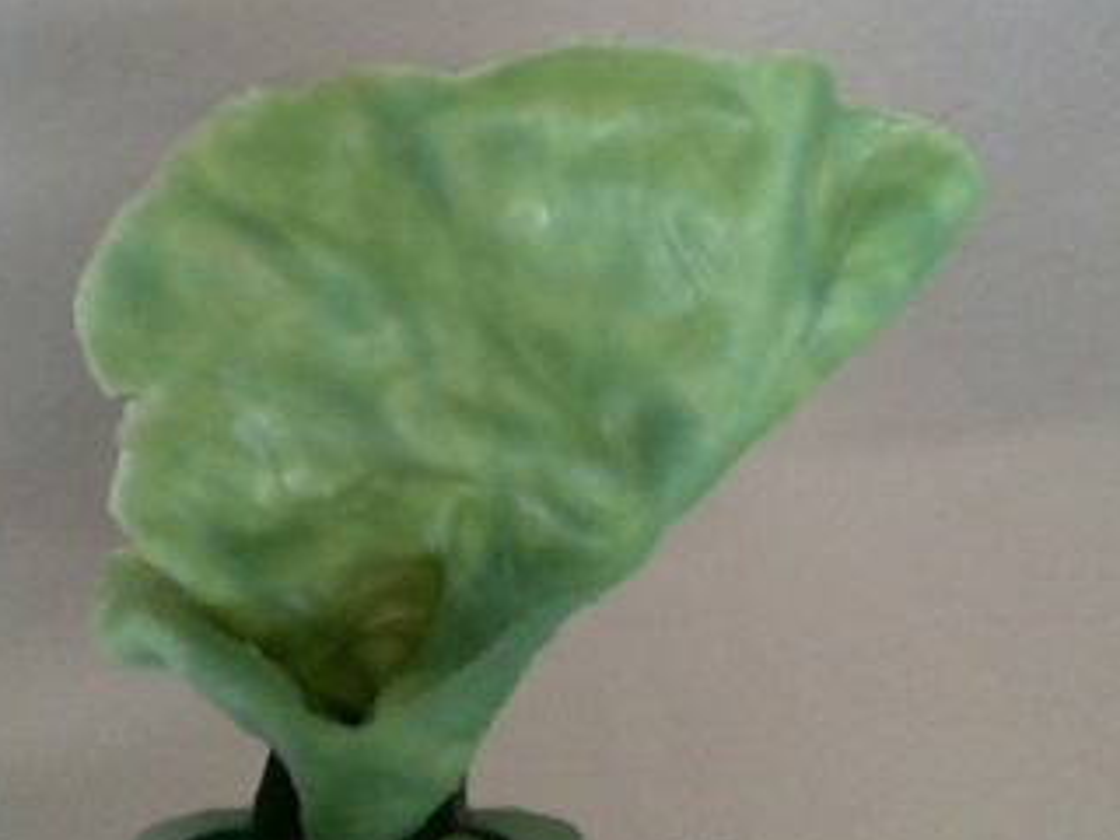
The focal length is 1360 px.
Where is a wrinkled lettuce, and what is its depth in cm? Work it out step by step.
Location: (432, 330)
Edges: (169, 662), (686, 50)
Size in pixels = √((686 − 169)² + (662 − 50)²) = 801 px
Real size ≈ 7.3 cm
Distance = focal length × real size / size in pixels = 1360 × 7.3 / 801 = 12.4 cm
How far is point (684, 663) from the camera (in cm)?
27.3
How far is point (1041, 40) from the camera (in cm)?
22.9
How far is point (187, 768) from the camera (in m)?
0.291
